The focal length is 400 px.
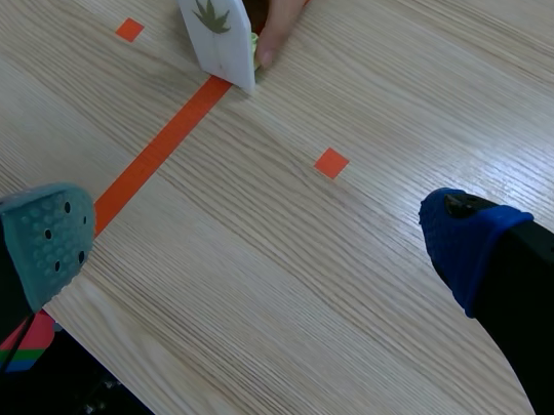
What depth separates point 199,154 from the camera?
31.4 cm

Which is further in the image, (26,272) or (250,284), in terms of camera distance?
(250,284)

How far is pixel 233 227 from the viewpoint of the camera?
0.972 ft

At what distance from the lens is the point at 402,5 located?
339 millimetres

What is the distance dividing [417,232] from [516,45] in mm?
187

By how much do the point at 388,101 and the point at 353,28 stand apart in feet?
0.252

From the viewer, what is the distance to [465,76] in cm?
31.6

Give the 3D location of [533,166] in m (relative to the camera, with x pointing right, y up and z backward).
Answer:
(0.194, 0.031, -0.291)

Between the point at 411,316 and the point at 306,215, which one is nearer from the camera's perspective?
the point at 411,316

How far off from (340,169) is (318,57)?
0.102 metres

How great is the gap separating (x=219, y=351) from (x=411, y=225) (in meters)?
0.160

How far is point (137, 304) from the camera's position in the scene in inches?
11.27

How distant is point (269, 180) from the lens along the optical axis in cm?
30.4

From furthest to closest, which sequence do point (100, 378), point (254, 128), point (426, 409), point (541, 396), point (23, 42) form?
point (23, 42) > point (254, 128) > point (100, 378) > point (426, 409) > point (541, 396)

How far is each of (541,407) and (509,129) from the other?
0.918ft

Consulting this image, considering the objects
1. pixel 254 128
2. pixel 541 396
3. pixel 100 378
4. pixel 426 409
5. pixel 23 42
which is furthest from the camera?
pixel 23 42

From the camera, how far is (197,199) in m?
0.304

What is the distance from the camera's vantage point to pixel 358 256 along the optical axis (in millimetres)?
284

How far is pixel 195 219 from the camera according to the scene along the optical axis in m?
0.300

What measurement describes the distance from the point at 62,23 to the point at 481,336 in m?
0.428

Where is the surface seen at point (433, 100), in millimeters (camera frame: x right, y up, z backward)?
(125, 85, -312)

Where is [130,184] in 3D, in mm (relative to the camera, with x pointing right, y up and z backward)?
(-112, 18, -311)
